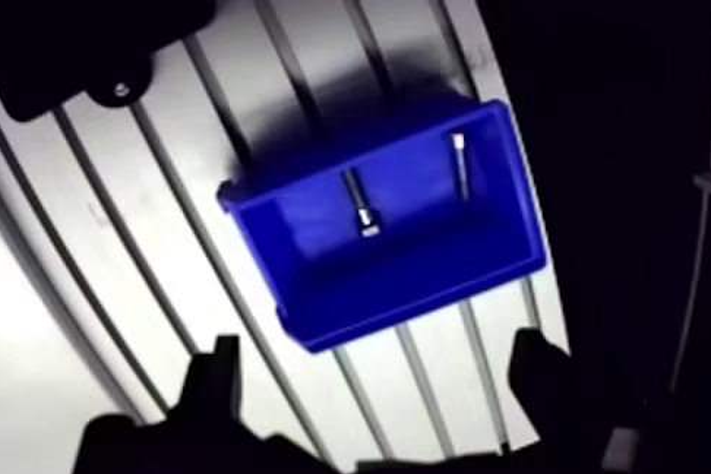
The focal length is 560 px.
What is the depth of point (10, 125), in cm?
34.3
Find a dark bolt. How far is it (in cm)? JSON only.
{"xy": [360, 202], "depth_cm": 35.1}
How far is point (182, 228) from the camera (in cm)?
37.5
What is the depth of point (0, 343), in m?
0.41
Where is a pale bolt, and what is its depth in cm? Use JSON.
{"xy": [460, 155], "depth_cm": 33.3}
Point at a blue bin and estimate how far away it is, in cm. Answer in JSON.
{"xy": [423, 278], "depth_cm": 33.4}
